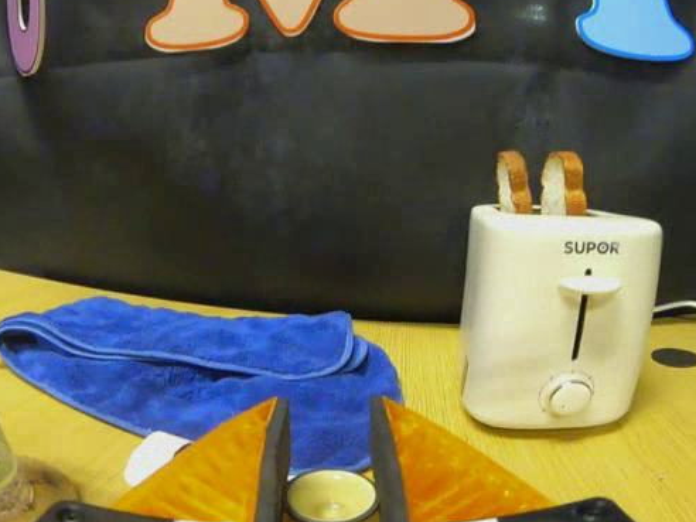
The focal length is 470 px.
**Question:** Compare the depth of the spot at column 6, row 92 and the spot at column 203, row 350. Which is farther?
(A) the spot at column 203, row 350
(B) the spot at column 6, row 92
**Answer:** B

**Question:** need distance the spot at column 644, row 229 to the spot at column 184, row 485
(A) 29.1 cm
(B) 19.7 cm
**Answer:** A

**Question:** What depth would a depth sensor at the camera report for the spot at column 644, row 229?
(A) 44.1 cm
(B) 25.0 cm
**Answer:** B

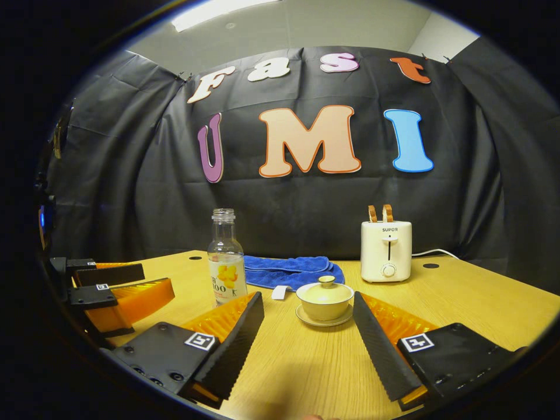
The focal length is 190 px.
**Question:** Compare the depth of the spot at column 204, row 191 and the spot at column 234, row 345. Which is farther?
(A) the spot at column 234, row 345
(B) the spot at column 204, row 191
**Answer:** B

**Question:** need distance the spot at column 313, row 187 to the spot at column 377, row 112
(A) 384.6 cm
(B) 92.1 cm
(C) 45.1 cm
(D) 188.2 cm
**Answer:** C

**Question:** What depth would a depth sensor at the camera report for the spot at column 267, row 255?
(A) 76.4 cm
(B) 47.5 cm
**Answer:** A

